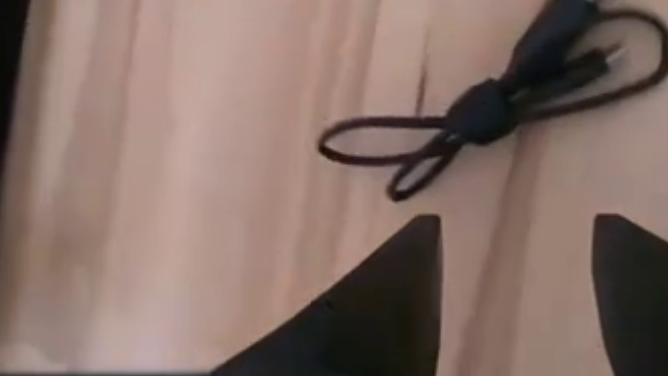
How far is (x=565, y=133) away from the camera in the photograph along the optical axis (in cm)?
20.2

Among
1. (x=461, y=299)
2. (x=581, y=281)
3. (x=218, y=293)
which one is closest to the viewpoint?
(x=581, y=281)

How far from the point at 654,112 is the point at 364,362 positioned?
0.161 metres

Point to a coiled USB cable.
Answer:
[498,106]

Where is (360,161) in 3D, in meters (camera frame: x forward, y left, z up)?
(0.241, -0.010, 0.010)

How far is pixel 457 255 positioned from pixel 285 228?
0.231ft

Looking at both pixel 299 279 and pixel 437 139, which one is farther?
pixel 299 279

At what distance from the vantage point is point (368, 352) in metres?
0.064

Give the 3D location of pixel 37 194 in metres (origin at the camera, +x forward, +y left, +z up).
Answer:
(0.329, 0.132, -0.002)

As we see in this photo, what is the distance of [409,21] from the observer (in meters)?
0.229

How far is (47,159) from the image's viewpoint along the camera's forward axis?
1.067 feet

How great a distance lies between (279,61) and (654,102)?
0.140 m

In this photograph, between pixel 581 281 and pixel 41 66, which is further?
pixel 41 66

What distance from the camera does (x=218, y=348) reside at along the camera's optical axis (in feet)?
0.920

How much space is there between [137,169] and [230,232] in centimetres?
5.4

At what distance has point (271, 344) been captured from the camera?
0.222 ft

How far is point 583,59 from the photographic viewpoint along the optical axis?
0.627ft

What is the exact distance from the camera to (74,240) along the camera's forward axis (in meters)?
0.319
